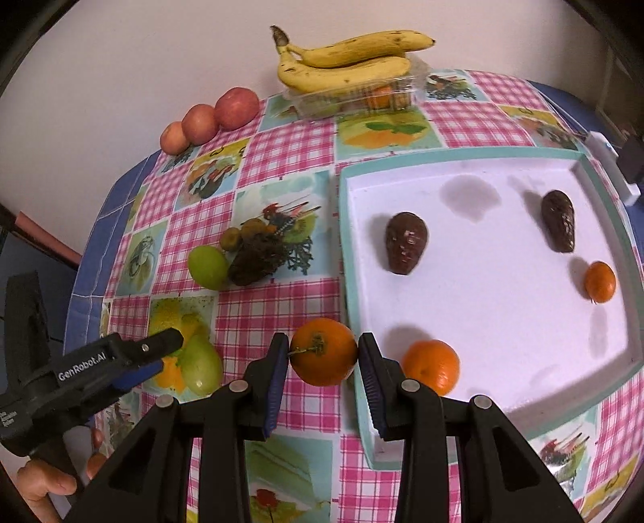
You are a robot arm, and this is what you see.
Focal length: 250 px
Q: I'm curious how wide the orange at (x=323, y=355) is. Use centimetres. Roughly is fine.
A: 3 cm, roughly.
Q: Which has more distance from the camera: the white tray at (x=488, y=289) or the orange at (x=323, y=355)?
A: The white tray is more distant.
Q: please estimate depth for the green fruit at (x=206, y=262)
Use centimetres. Roughly is fine.
A: Depth: 21 cm.
